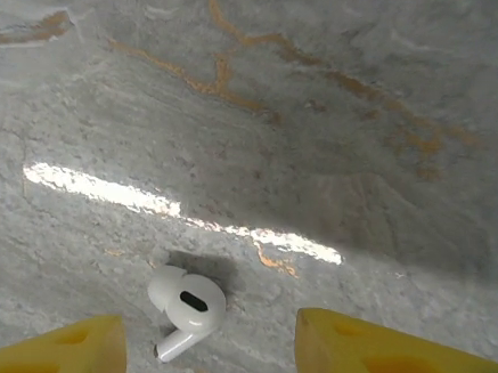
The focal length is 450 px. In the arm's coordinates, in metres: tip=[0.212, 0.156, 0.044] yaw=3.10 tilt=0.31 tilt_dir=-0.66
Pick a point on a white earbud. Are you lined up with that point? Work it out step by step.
White earbud: pixel (184, 306)
Spot straight below the gripper: (239, 260)
Gap right in the picture ≈ -0.013 m
Gap up in the picture ≈ -0.008 m
Picture right, in the arm's axes = (cos(yaw), sin(yaw)) = (cos(3.10), sin(3.10)) = (-0.999, 0.042)
Picture up, in the arm's axes = (-sin(yaw), cos(yaw)) = (-0.042, -0.999)
Move = gap right × picture right + gap up × picture up = -0.013 × (-0.999, 0.042) + (-0.008) × (-0.042, -0.999) = (0.013, 0.007) m
New position = tip + move = (0.212, 0.156) + (0.013, 0.007) = (0.225, 0.163) m
Distance to move = √(0.013² + 0.007²) = 0.015 m
Lined up (within 0.02 m)? 0.015 < 0.02, so yes
